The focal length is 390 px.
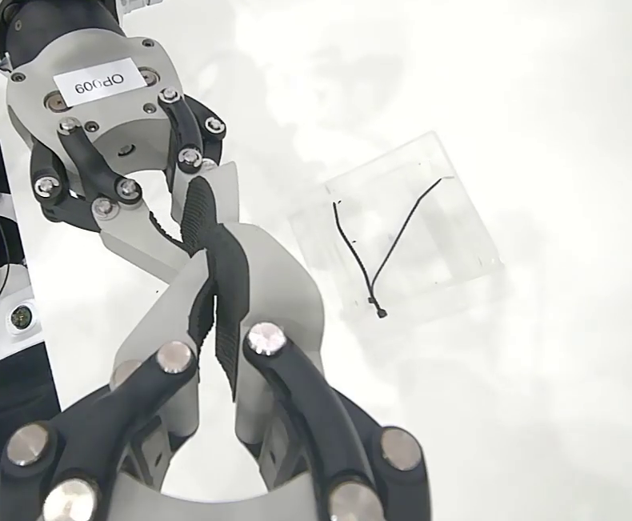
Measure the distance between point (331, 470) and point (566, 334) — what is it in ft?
0.833

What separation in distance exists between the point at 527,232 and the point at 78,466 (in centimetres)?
28.1

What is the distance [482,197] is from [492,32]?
0.117 meters

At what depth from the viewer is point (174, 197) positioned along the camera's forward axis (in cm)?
15.3

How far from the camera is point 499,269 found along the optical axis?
27.9 cm

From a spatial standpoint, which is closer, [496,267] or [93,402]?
[93,402]

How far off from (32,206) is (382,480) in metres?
0.449

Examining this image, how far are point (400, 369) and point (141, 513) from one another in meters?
0.249

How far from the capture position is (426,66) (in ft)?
0.945

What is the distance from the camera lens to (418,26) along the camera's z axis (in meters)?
0.289

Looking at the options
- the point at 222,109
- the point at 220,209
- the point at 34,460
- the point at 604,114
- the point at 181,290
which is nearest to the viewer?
the point at 34,460

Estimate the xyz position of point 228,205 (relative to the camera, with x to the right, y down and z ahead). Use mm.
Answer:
(-32, -19, 139)

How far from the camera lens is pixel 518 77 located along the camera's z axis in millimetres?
276

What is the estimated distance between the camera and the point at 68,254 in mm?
357

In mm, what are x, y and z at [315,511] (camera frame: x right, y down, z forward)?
(0, 39, 64)

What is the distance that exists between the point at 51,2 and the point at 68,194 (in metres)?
0.091

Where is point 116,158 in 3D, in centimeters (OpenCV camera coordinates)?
(-8.7, -4.3, 15.3)

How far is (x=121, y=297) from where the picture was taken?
0.341m

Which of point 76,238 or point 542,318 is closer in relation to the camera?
point 542,318

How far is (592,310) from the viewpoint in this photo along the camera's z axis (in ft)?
0.880

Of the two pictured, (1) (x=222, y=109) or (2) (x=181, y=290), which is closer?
(2) (x=181, y=290)

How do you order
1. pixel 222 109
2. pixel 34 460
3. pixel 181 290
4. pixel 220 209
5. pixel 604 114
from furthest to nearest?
pixel 222 109, pixel 604 114, pixel 220 209, pixel 181 290, pixel 34 460

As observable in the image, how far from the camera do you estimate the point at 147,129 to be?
149 millimetres
